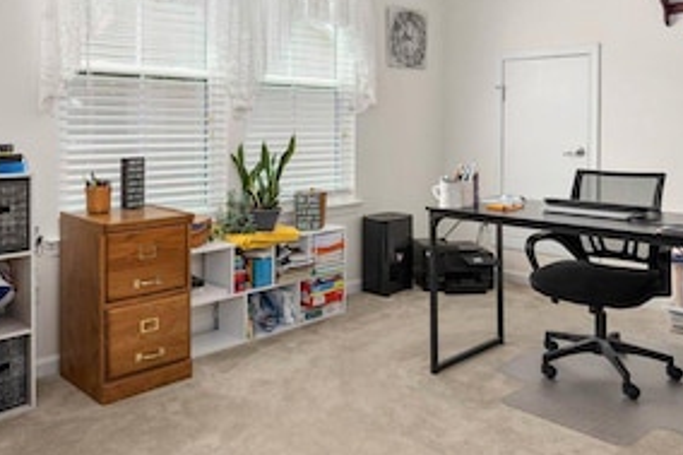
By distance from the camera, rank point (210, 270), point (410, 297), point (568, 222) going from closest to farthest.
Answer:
1. point (568, 222)
2. point (210, 270)
3. point (410, 297)

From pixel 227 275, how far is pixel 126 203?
2.40 ft

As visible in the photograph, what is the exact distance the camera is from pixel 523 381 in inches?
129

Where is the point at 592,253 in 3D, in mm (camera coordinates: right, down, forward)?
(1332, 128, 3503)

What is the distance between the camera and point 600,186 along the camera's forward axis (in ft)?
10.6

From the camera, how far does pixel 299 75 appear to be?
4457 mm

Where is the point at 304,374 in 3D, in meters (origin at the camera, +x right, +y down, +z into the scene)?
(-0.18, 0.71, 3.44)

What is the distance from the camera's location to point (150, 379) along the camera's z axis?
3257mm

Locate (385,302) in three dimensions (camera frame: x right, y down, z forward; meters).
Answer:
(0.32, 0.50, 4.74)

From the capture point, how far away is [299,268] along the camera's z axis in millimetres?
4214

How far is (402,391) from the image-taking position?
3.20m

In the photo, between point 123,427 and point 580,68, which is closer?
point 123,427

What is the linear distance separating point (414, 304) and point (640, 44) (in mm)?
2363

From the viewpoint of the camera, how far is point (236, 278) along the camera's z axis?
389 centimetres

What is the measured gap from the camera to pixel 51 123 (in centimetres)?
336

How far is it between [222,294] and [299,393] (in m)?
0.87

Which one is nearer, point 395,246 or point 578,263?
point 578,263

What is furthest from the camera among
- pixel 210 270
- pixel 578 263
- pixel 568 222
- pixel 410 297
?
pixel 410 297

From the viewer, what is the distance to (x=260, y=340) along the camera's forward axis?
13.0 ft

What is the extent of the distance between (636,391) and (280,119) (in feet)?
8.67

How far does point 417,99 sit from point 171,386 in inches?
120

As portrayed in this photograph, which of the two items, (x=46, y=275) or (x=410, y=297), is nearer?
(x=46, y=275)

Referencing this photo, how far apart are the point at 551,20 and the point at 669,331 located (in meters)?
2.33
